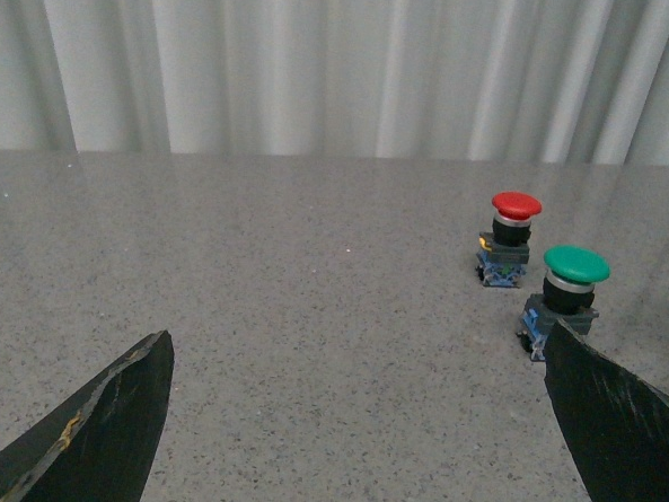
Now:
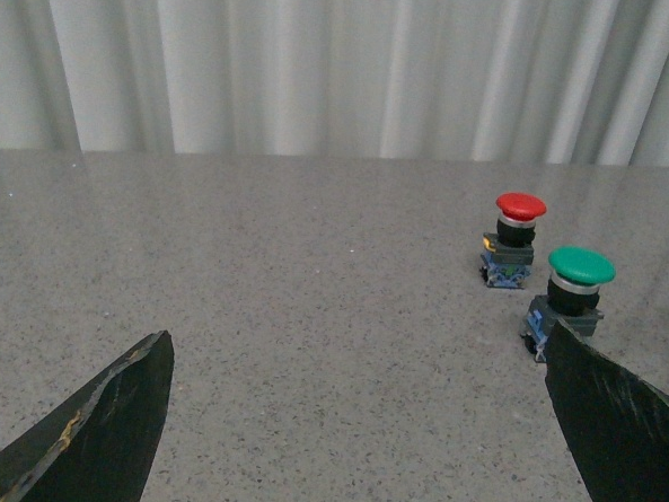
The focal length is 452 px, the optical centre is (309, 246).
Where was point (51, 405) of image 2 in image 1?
[46, 406]
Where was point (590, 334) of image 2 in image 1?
[585, 332]
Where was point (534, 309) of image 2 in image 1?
[529, 308]
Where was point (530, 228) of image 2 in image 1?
[526, 227]
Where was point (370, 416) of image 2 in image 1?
[366, 416]
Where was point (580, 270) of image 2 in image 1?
[575, 269]
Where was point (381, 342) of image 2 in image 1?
[378, 341]
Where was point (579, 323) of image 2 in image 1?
[574, 321]
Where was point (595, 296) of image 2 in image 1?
[590, 294]
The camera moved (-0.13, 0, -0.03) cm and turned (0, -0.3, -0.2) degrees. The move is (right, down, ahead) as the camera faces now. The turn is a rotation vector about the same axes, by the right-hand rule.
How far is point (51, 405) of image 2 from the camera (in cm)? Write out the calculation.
Same point in image 1: (46, 406)
Lens distortion: small
With the camera's turn undone = (46, 406) rotated by (0, 0.3, 0.2) degrees = (49, 405)
Disparity in x = 49 - 51 = -2 px, too small to triangulate
Depth ≈ 27.3 cm
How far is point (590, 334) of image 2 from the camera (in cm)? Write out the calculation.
Same point in image 1: (585, 332)
Lens distortion: small
With the camera's turn undone = (585, 332) rotated by (0, 0.3, 0.2) degrees = (588, 333)
Disparity in x = 588 - 590 = -2 px, too small to triangulate
Depth ≈ 30.1 cm
